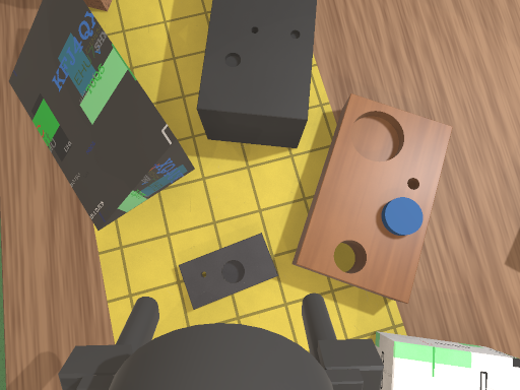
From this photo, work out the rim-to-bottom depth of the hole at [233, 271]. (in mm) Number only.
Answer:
7
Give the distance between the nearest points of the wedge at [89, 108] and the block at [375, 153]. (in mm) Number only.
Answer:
101
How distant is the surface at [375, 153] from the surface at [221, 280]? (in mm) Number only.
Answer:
156
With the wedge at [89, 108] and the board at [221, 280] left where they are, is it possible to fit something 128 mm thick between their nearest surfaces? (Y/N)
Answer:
N
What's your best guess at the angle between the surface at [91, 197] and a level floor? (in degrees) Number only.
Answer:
38
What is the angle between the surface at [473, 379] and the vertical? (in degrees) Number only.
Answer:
90
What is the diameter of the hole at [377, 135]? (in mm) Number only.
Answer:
42
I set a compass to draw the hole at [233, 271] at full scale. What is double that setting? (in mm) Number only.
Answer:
18
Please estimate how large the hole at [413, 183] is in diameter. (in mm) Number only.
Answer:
9
